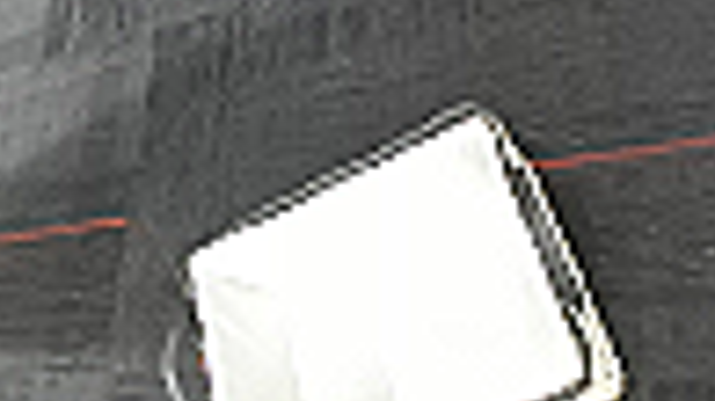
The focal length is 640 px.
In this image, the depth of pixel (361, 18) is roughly 95.7 cm.
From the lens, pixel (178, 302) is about 96.6 cm away.
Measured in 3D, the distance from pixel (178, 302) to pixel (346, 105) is 38.9 cm.
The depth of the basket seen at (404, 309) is 76.1 cm.
